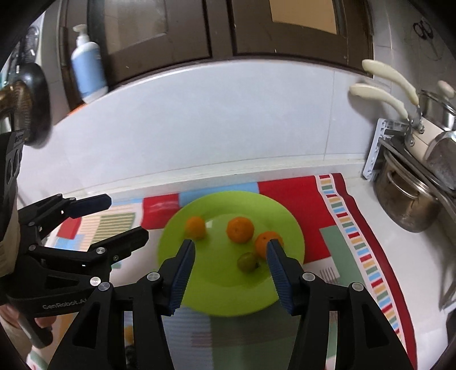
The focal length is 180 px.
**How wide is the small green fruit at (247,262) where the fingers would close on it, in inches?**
Probably around 1in.

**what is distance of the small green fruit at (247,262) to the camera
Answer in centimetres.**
The depth is 21cm.

